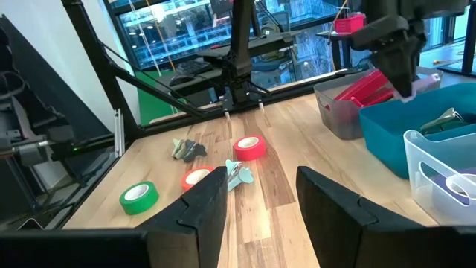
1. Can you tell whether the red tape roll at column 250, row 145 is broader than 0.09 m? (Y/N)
N
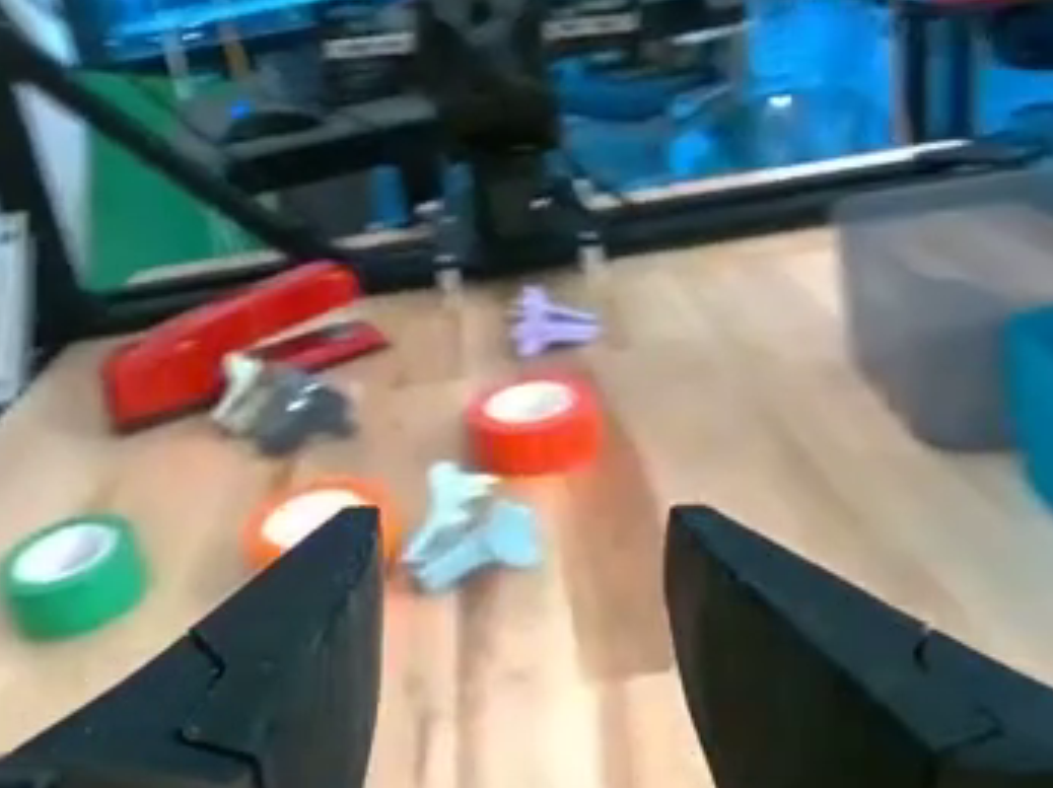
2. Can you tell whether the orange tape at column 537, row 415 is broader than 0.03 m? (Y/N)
Y
